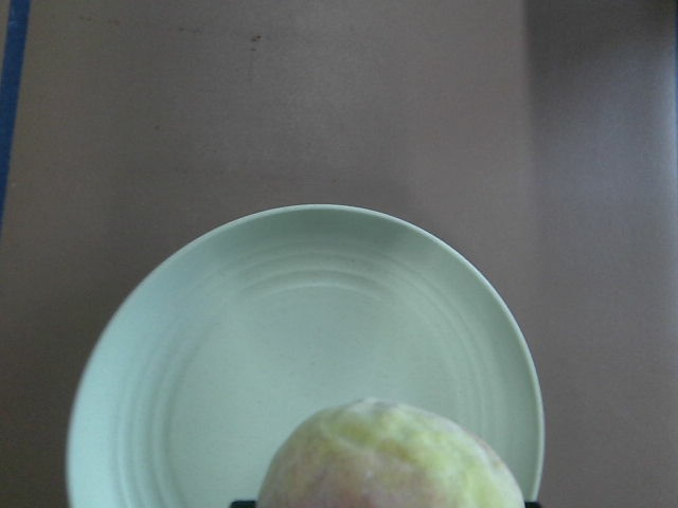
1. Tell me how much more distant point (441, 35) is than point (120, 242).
About 3.9 cm further away.
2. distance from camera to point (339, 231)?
About 25.7 cm from the camera.
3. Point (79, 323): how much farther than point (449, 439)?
The gap is 10.1 cm.
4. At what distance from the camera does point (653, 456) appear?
The depth is 29.4 cm.
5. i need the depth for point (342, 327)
26.6 cm from the camera.
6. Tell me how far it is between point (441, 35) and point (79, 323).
Somewhere around 26.2 cm.
